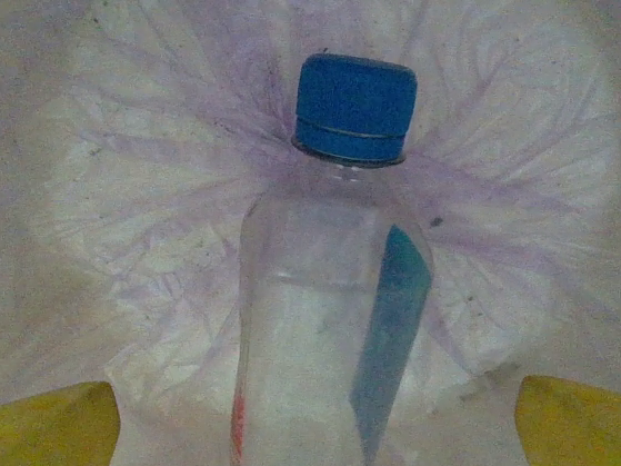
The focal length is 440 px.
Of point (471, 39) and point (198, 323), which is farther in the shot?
point (198, 323)

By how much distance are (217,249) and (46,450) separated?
0.107 m

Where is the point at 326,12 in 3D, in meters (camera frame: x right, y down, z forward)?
(0.005, -0.071, 0.139)

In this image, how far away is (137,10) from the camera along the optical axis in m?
0.141

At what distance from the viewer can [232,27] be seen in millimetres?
142

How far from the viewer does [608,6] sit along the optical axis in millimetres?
135

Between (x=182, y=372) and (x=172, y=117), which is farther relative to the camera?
(x=182, y=372)

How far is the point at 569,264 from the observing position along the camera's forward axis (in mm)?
171

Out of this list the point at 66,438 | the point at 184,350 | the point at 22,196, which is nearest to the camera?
the point at 66,438

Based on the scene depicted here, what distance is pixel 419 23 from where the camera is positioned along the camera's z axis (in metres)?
0.139

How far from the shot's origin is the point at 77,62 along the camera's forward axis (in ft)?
0.486

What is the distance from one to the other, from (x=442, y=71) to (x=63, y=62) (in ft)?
0.423

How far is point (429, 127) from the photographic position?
0.499 feet

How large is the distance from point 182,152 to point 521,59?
4.76 inches

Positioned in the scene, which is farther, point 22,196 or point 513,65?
point 22,196

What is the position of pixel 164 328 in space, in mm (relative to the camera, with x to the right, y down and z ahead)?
(-64, 42, 190)

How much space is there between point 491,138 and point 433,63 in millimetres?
34

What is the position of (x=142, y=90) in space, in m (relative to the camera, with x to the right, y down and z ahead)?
(-0.058, -0.050, 0.151)

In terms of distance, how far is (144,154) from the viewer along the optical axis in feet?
0.524

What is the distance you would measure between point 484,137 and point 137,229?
136mm

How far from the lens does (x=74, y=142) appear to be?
0.522 feet

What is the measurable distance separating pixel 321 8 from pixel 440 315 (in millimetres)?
128

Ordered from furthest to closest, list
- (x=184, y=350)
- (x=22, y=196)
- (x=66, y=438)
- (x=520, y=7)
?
1. (x=184, y=350)
2. (x=22, y=196)
3. (x=520, y=7)
4. (x=66, y=438)
